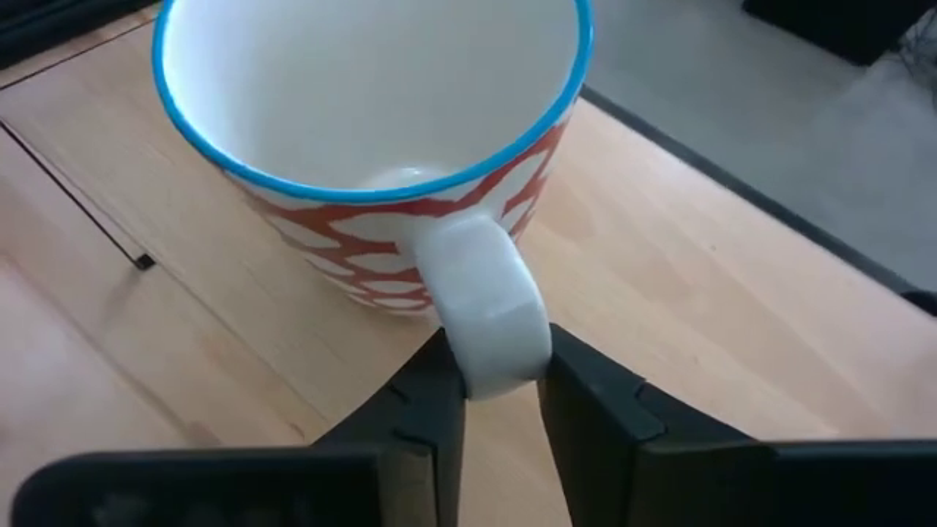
(1) In the gripper's camera frame: up or down to point at the white mug?
Solution: Up
(2) What three-part shift, in the hand's frame, reaches the white handle?
Solution: 0.9 centimeters left, 2.4 centimeters up, 1.4 centimeters back
(3) Tell me the sideways offset of the white mug relative to the end effector.
Solution: 3.9 centimeters left
